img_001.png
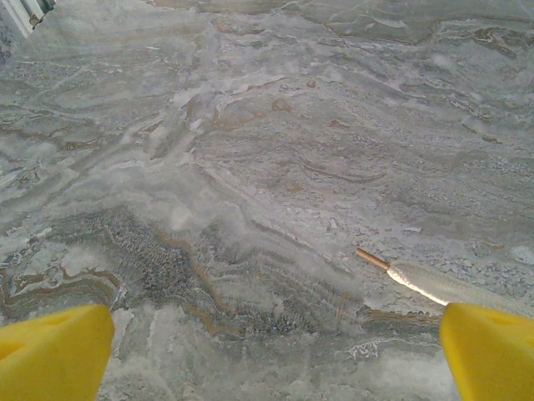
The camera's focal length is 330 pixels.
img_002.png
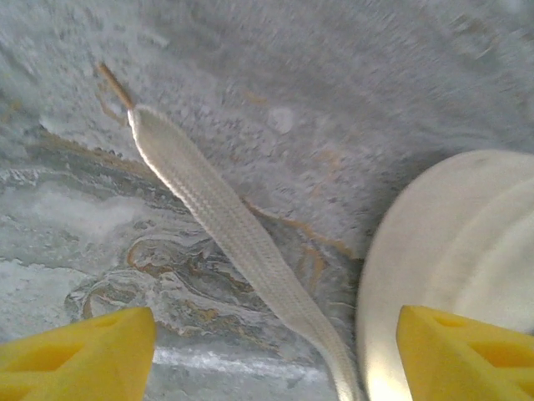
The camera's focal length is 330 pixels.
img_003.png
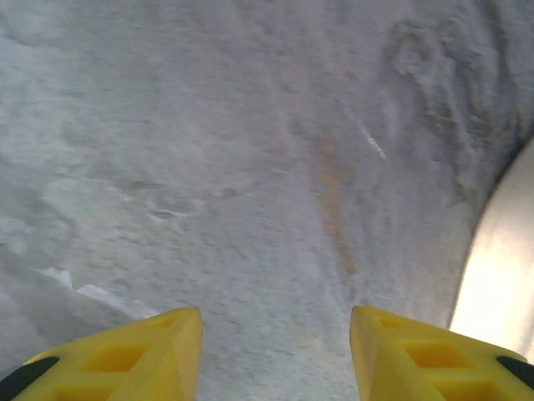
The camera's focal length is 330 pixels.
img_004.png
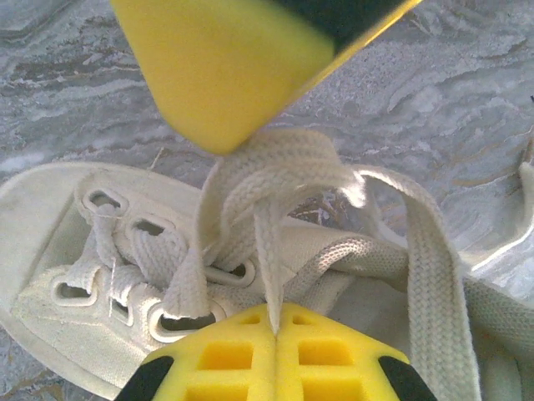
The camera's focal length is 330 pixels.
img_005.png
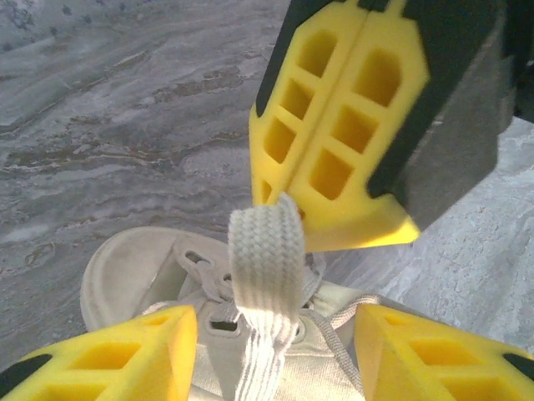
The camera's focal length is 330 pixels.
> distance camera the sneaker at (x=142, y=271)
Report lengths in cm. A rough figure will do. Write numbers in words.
Nineteen centimetres.
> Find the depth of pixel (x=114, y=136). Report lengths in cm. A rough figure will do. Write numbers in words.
Thirty-three centimetres.
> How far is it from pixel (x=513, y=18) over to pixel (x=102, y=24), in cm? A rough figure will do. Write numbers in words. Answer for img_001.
Thirty-nine centimetres.
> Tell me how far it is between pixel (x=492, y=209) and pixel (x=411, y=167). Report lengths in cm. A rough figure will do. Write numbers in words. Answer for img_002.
Four centimetres.
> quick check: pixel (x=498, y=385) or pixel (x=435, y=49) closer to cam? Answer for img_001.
Pixel (x=498, y=385).
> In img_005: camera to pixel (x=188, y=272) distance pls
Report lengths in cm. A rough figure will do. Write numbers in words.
Nineteen centimetres.
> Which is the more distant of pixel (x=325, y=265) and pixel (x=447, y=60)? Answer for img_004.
Pixel (x=447, y=60).
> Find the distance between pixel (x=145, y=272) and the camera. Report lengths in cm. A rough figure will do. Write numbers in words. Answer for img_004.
Eleven centimetres.
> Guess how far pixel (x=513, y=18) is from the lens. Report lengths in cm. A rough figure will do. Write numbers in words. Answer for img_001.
Thirty centimetres.
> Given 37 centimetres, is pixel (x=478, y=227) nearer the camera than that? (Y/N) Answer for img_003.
Y.
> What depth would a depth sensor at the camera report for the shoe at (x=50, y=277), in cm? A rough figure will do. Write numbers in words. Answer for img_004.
Thirteen centimetres.
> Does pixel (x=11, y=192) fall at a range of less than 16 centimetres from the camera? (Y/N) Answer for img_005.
N.
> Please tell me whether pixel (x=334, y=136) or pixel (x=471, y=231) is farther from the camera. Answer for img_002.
Pixel (x=334, y=136).
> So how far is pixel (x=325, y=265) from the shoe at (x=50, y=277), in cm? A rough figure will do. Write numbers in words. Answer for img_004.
Eleven centimetres.
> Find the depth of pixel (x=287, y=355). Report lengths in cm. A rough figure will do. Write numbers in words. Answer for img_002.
Fourteen centimetres.
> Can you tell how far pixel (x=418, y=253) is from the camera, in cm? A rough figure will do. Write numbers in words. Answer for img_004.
Nine centimetres.
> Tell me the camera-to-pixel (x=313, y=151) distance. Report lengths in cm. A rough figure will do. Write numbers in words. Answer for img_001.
Twenty-one centimetres.
